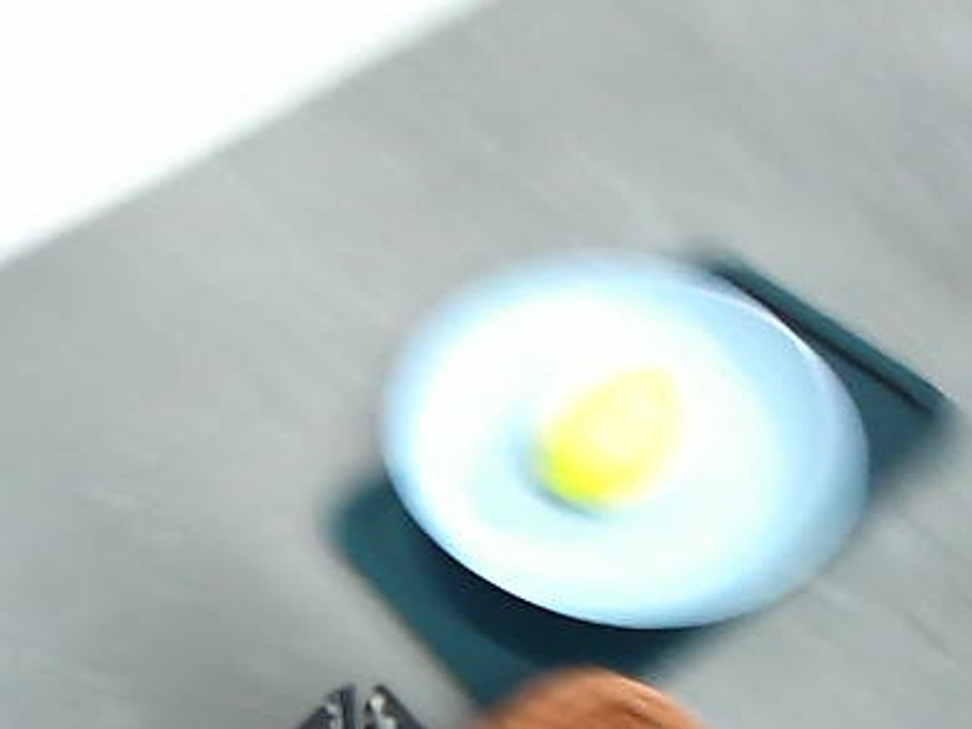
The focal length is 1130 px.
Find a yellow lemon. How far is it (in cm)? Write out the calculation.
Position in the image: (604, 444)
Edge pixels: (539, 479), (681, 409)
Apparent size = √((681 - 539)² + (479 - 409)²) = 158 px
Physical size ≈ 6.8 cm
Depth = focal length · physical size / apparent size = 1130 · 6.8 / 158 = 48.6 cm
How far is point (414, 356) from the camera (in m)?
0.610
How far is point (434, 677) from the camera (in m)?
0.495
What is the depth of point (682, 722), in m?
0.400
